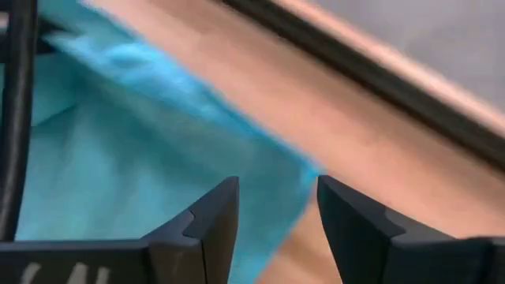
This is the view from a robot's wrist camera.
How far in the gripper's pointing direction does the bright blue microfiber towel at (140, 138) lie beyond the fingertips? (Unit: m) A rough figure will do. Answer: approx. 0.10 metres
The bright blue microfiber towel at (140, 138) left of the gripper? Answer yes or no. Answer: yes
